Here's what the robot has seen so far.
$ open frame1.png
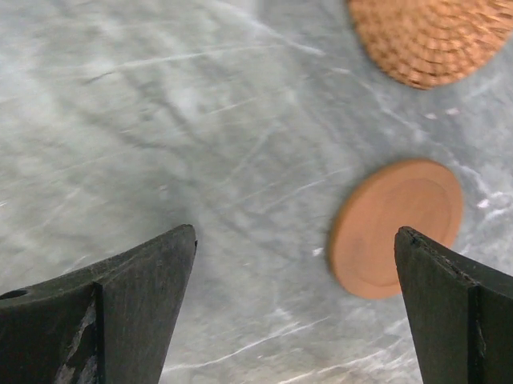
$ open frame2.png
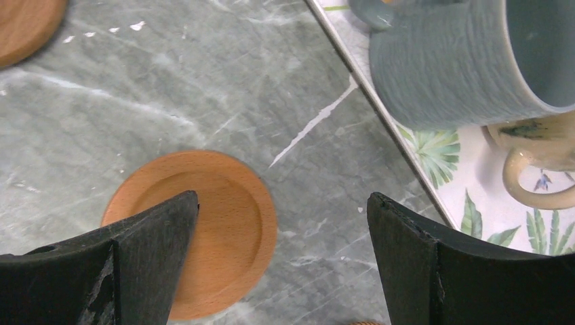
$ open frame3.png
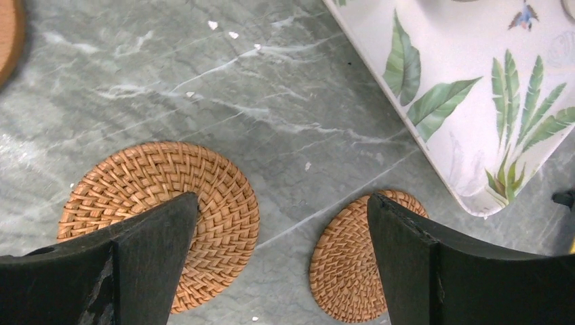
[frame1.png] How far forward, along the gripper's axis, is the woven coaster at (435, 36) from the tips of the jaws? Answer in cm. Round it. 7 cm
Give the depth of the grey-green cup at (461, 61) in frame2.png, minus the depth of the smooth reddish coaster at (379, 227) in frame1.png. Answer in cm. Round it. -5 cm
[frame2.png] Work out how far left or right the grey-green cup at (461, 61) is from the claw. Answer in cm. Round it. right 9 cm
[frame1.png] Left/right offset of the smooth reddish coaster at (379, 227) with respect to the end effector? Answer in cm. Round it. right 5 cm
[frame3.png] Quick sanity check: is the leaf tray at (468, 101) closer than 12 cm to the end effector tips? no
